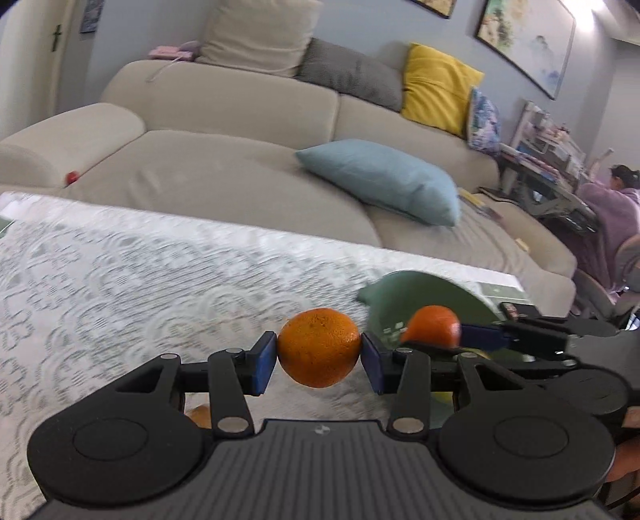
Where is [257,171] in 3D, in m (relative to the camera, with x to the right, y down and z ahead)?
(-0.157, -0.235, 0.689)

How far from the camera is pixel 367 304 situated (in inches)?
10.86

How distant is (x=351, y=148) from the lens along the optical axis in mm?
761

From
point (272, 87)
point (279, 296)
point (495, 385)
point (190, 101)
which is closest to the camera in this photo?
point (495, 385)

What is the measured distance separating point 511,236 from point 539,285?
0.901 feet

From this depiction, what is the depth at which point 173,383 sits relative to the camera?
74mm

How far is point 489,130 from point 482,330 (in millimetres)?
1503

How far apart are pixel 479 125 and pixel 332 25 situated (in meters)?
0.860

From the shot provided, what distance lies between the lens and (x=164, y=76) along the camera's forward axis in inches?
34.07

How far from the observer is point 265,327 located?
1.057 ft

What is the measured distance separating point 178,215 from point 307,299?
279mm

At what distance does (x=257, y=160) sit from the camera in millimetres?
746

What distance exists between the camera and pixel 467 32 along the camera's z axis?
1.071 metres

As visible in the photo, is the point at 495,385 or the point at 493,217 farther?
the point at 493,217

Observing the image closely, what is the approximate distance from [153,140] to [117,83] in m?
0.471

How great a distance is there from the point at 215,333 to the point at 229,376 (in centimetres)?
22.6

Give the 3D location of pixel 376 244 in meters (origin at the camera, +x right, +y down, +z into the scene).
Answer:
(0.118, -0.050, 0.641)

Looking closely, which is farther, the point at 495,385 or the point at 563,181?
the point at 563,181

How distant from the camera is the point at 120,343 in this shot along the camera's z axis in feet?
0.779

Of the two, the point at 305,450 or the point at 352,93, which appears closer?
the point at 305,450

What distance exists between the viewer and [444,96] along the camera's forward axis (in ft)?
3.813

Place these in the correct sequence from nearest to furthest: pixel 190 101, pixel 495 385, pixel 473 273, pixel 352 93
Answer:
pixel 495 385 < pixel 473 273 < pixel 190 101 < pixel 352 93

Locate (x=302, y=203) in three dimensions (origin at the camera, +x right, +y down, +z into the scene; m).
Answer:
(-0.041, -0.138, 0.629)
